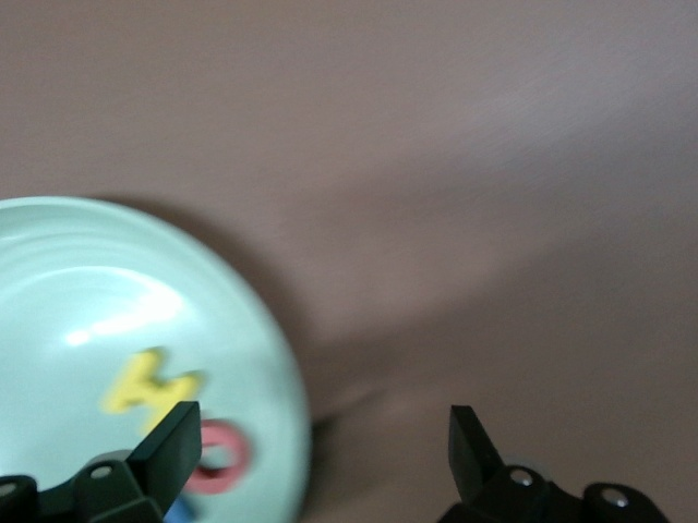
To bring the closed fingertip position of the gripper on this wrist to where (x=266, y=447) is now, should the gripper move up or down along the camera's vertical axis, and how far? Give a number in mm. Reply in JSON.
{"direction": "down", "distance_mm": 21}

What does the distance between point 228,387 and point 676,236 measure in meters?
0.222

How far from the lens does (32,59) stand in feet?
0.614

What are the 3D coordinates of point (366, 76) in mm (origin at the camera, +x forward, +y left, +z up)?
(190, -7, 86)

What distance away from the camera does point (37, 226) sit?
0.591 feet

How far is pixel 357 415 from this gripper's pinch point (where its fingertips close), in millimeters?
39

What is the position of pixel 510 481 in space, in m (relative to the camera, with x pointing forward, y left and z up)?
(0.103, -0.039, -0.053)

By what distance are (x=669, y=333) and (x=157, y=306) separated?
9.51 inches

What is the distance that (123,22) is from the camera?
0.612 ft

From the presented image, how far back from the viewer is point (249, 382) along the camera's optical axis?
7.56 inches

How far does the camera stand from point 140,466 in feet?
0.372

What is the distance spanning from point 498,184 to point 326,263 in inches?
3.45

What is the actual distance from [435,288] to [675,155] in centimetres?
12.9

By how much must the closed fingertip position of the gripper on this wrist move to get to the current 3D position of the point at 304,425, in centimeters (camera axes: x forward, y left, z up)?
(3.2, 1.2, -1.2)

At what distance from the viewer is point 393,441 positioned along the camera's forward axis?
20.2cm

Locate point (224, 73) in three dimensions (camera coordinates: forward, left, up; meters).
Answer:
(0.189, 0.058, 0.087)

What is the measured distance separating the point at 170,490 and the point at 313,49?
18.1 cm

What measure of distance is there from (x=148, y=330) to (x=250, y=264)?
2.16 inches

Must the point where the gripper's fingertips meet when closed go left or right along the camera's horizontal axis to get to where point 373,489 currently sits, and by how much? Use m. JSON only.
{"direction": "right", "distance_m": 0.021}

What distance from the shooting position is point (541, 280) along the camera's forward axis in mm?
199

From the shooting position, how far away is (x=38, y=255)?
0.185m

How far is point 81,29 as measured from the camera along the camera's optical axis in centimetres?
18.7
